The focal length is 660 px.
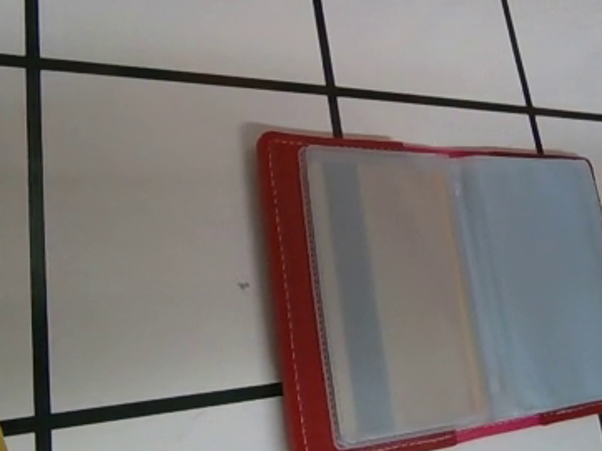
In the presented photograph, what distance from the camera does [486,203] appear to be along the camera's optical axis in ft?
0.80

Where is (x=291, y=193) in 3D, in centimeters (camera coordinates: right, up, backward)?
(-0.3, 1.0, -20.8)

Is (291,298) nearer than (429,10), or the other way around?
(291,298)

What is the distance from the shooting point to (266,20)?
231 mm

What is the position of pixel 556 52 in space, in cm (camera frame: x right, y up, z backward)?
(11.9, 8.1, -30.0)

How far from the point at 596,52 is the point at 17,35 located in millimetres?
260

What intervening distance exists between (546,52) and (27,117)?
225mm

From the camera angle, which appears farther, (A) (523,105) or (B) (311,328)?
(A) (523,105)

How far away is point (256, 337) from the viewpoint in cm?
19.9

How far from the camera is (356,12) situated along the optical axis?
251 mm

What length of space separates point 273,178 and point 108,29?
69 millimetres

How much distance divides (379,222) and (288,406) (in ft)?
0.22

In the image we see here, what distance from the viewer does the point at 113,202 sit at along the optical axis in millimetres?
191

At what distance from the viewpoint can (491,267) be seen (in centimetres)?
23.6

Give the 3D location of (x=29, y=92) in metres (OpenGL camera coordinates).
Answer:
(-0.077, 0.038, -0.188)

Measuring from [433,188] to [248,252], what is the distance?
7.3cm

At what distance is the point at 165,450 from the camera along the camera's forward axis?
179 mm

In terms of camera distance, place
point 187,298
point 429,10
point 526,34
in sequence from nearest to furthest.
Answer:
point 187,298 < point 429,10 < point 526,34

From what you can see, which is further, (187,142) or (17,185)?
(187,142)

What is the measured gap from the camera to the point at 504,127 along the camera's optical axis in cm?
27.1

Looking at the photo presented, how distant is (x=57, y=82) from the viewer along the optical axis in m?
0.19

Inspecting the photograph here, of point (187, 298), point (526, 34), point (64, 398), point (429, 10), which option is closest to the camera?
point (64, 398)
